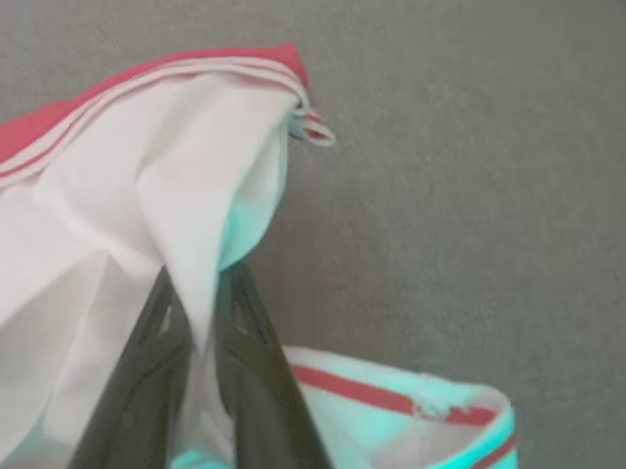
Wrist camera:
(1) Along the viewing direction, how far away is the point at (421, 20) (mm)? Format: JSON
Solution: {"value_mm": 261}
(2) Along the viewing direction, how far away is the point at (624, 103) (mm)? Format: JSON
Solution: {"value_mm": 272}
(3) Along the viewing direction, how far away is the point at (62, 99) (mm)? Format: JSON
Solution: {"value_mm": 205}
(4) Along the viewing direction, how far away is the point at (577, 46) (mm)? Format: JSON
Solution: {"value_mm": 278}
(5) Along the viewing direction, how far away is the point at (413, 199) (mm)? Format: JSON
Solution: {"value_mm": 225}
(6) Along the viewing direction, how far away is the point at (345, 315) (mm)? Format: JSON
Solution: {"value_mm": 203}
